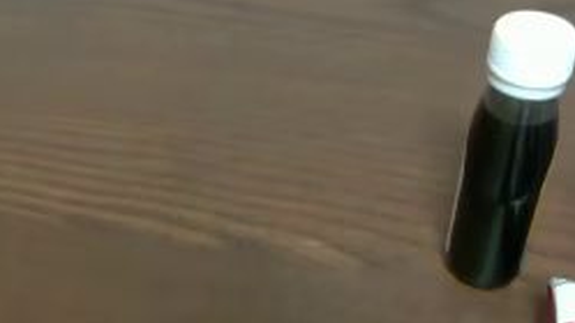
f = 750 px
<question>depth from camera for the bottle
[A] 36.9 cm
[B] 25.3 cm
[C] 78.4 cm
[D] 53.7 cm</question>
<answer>B</answer>
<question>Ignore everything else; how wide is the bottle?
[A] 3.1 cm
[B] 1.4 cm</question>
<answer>A</answer>
